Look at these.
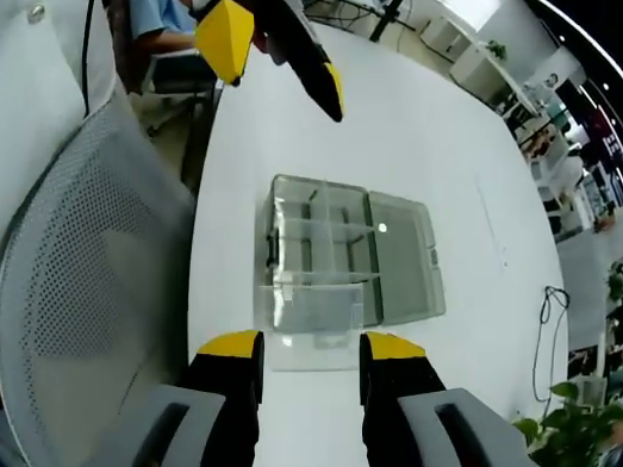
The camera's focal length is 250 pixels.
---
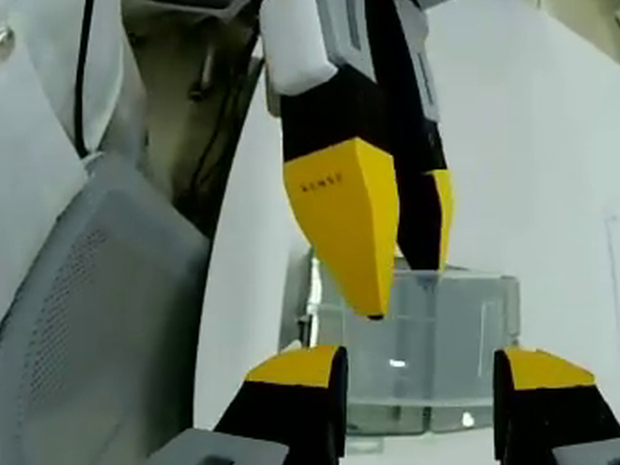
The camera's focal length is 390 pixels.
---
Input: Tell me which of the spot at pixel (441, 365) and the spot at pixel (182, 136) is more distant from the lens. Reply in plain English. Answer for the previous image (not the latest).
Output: That's the spot at pixel (182, 136).
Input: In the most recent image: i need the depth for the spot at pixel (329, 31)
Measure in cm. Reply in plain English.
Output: Around 9.3 centimeters.
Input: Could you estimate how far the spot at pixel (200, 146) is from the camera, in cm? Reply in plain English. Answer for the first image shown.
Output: Roughly 107.9 centimeters from the viewpoint.
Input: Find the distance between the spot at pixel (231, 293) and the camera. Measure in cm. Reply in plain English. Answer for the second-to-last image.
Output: 24.8 centimeters.
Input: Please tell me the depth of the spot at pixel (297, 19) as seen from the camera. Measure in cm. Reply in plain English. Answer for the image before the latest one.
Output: Roughly 14.6 centimeters.
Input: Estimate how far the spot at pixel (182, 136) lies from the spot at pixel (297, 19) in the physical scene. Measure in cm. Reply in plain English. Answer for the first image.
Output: About 116.3 centimeters.
